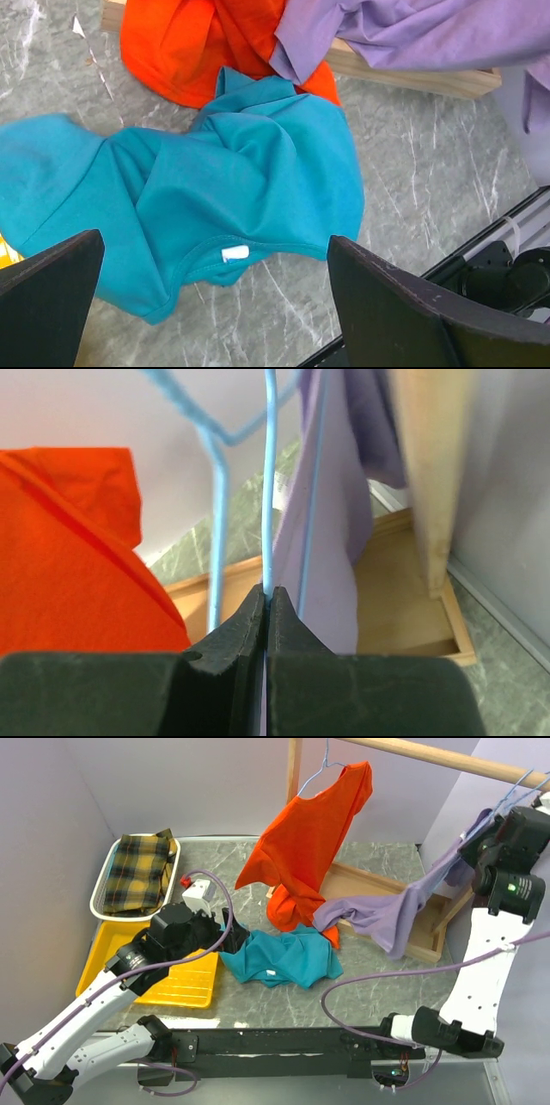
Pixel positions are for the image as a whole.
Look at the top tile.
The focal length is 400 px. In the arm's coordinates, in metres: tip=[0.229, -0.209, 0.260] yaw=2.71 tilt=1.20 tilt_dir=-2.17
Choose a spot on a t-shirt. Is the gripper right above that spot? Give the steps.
T-shirt: at (211, 193)
Where the gripper would land: (132, 275)
Gap right in the image ≈ 0.057 m
Gap up in the image ≈ 0.069 m
Image right, in the arm's axes = (cos(yaw), sin(yaw)) = (cos(2.71), sin(2.71)) = (-0.908, 0.418)
Image up, in the arm's axes = (-sin(yaw), cos(yaw)) = (-0.418, -0.908)
Move = gap right · image right + gap up · image up = 0.057 · (-0.908, 0.418) + 0.069 · (-0.418, -0.908) = (-0.081, -0.039) m
Goal = tip + move = (0.229, -0.209) + (-0.081, -0.039) = (0.148, -0.248) m
Distance to move = √((-0.081)² + (-0.039)²) = 0.090 m
Lined up (within 0.02 m)? 0.090 ≥ 0.02, so no
